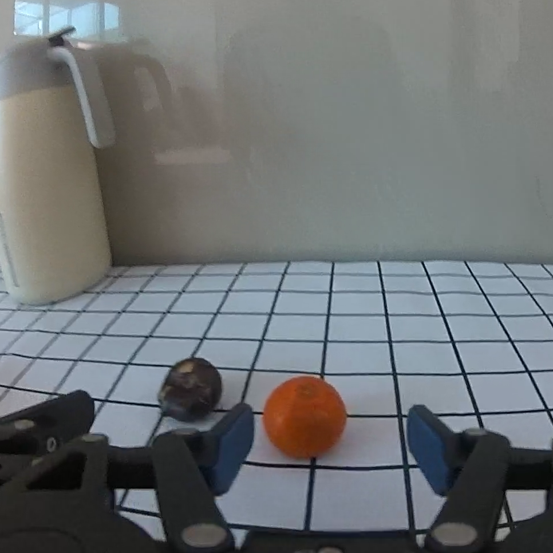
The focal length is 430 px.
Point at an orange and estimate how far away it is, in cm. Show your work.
Position in the image: (305, 415)
Edge pixels: (275, 445), (333, 387)
Span in the image = √((333 - 275)² + (445 - 387)²) = 82 px
Actual span ≈ 4.2 cm
Distance = focal length · actual span / span in the image = 430 · 4.2 / 82 = 22.0 cm
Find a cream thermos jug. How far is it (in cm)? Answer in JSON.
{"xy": [41, 182], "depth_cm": 32.9}
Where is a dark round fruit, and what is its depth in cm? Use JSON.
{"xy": [190, 392], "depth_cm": 22.8}
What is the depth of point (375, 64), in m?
0.371
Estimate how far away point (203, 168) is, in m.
0.424
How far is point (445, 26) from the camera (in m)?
0.348
